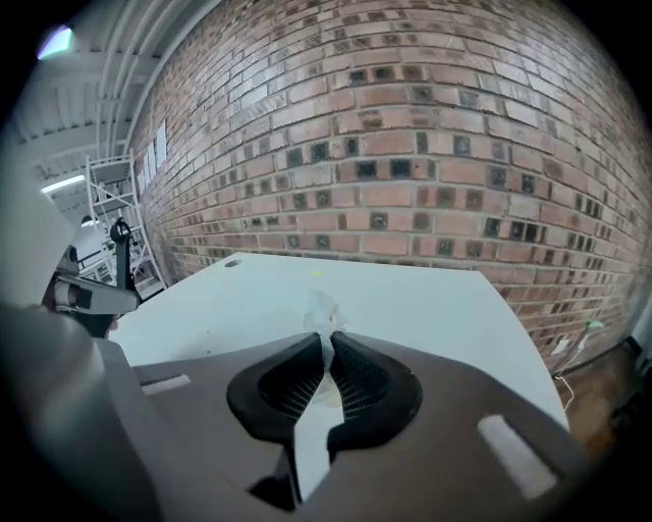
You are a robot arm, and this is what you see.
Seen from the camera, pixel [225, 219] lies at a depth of 22 in.
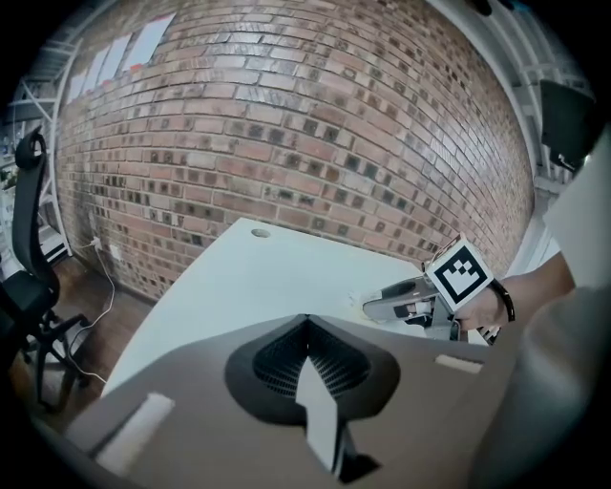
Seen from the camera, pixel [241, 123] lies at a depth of 14 in.
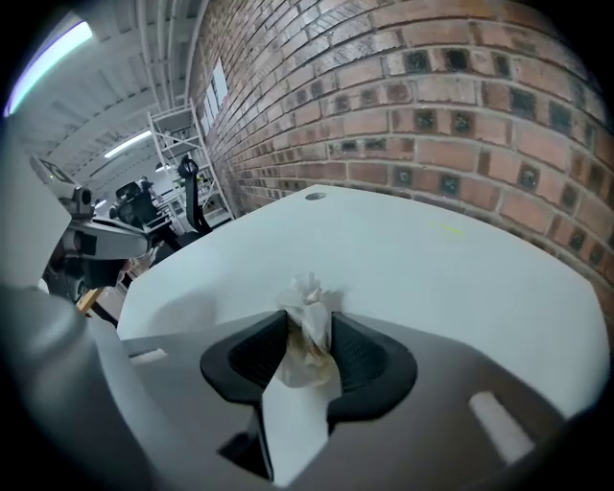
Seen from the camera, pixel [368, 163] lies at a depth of 12 in.
